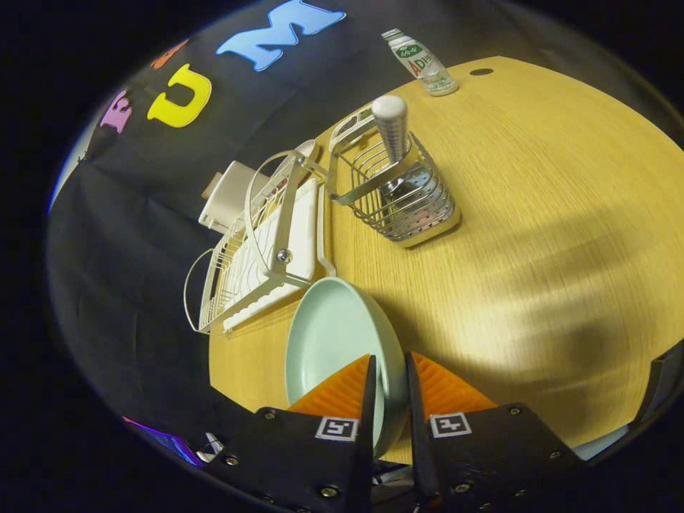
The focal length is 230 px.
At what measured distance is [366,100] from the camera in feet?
1.901

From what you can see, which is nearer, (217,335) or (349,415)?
(349,415)

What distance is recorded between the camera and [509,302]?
0.401 ft

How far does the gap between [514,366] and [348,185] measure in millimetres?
336

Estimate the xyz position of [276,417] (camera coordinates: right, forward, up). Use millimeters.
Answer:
(-30, 66, -69)

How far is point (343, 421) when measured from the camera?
2.59 inches

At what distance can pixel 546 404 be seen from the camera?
0.068 meters

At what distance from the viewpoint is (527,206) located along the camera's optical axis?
0.444 ft

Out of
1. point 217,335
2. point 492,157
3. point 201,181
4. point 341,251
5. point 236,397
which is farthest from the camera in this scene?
point 201,181

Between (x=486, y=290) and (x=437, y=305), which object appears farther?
(x=437, y=305)

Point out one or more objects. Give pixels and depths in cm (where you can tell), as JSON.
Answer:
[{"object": "white wire dish rack", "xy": [262, 242]}, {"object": "wooden table", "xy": [554, 214], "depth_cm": 11.5}, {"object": "spoon", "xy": [392, 128]}, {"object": "wire basket", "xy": [401, 192]}, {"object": "small plastic bottle", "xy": [422, 63]}, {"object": "pale green plate", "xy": [333, 335], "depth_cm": 22.0}]

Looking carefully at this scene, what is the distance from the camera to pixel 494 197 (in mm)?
162

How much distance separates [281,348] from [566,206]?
1.244ft

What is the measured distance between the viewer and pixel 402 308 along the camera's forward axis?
186 millimetres

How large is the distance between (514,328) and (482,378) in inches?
1.76

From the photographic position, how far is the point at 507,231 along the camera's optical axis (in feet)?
0.467

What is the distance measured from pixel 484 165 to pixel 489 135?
0.208 ft

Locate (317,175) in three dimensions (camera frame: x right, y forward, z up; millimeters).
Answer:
(-54, 438, 182)
